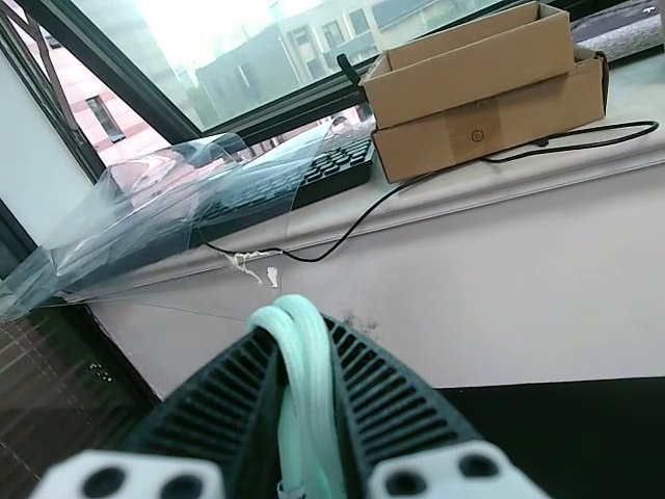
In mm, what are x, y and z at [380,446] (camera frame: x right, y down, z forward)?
(9, 36, 85)

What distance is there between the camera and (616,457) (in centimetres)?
43.7

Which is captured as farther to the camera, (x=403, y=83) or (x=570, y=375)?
(x=570, y=375)

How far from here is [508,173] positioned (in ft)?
1.159

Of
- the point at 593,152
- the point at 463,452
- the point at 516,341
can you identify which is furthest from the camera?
the point at 516,341

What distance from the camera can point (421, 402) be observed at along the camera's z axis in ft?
0.307

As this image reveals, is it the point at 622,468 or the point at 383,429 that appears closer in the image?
the point at 383,429

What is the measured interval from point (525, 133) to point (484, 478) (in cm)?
32.2

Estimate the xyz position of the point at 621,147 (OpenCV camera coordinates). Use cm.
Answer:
(19.8, -6.6, 32.1)

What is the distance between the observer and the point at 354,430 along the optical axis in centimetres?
8.9

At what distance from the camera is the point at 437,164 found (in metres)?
0.374

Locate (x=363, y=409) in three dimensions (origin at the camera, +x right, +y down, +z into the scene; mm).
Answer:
(6, 33, 94)

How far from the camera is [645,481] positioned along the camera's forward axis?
0.406 metres

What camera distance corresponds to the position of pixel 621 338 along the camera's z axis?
439 millimetres

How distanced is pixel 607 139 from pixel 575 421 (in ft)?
1.009

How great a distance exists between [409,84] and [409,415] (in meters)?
0.285

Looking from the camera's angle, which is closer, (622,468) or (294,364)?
(294,364)

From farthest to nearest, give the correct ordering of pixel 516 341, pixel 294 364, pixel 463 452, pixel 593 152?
1. pixel 516 341
2. pixel 593 152
3. pixel 294 364
4. pixel 463 452

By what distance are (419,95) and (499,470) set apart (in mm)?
299

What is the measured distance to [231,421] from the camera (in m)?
0.092

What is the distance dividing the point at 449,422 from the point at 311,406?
0.114 feet

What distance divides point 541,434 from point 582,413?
47mm

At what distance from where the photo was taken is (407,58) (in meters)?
0.446
